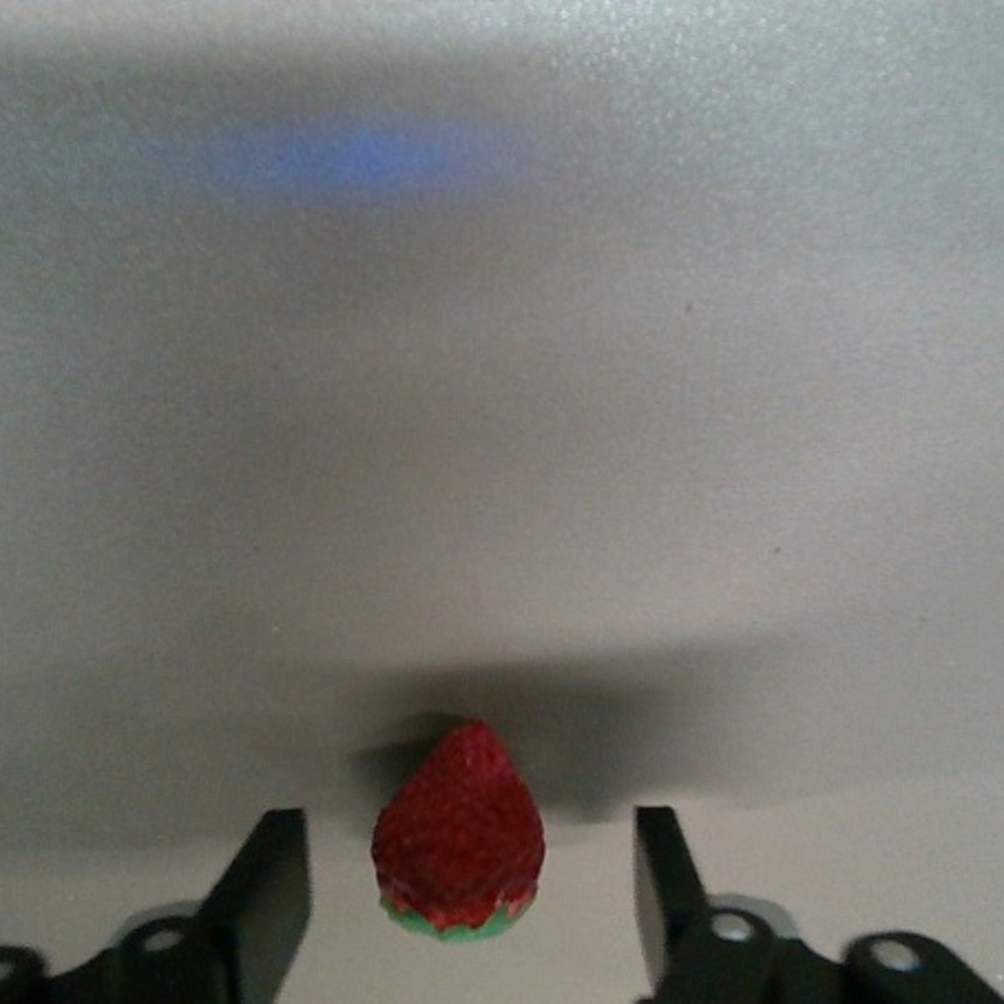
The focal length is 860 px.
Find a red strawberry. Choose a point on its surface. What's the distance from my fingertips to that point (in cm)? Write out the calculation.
Where the fingertips would meet: pixel (471, 845), depth ≈ 16.4 cm
Red strawberry: pixel (461, 845), depth ≈ 14.8 cm
Forward = object depth − fingertip depth = 14.8 − 16.4 = -1.6 cm
Right of the fingertips ≈ -0.1 cm
Down from the fingertips ≈ -0.6 cm
Distance = √(forward² + right² + down²) = √((-1.6)² + (-0.1)² + (-0.6)²) = 1.7 cm
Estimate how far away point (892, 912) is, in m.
0.196
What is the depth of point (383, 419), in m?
0.134
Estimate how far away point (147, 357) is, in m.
0.127
